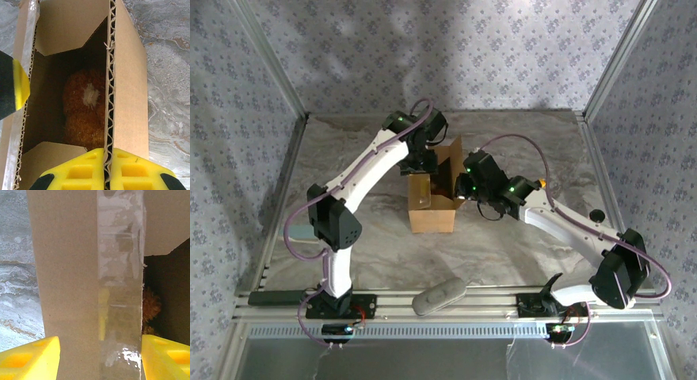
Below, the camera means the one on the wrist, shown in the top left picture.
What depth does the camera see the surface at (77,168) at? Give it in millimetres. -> The surface at (77,168) appears at a camera distance of 69 mm.
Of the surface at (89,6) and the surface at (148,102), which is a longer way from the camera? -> Of the surface at (89,6) and the surface at (148,102), the one sitting further away is the surface at (148,102).
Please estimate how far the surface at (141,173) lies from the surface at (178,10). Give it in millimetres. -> The straight-line distance between the surface at (141,173) and the surface at (178,10) is 301 mm.
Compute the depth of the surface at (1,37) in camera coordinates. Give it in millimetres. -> From the look of it, the surface at (1,37) is 573 mm from the camera.
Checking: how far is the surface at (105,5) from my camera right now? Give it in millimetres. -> The surface at (105,5) lies at roughly 151 mm from the camera.
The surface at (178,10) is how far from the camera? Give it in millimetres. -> The distance between the lens and the surface at (178,10) is 271 mm.
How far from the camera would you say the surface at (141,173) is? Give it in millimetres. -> The estimated depth of the surface at (141,173) from the camera is 68 mm.
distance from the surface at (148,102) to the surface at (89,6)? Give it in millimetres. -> A straight line from the surface at (148,102) to the surface at (89,6) would be 179 mm long.
